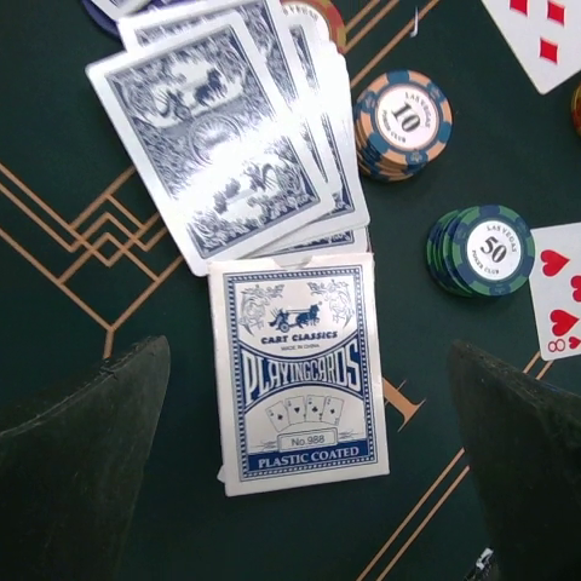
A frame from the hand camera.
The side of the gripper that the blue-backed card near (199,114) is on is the left.
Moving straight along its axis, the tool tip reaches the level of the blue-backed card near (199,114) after 3.5 inches.
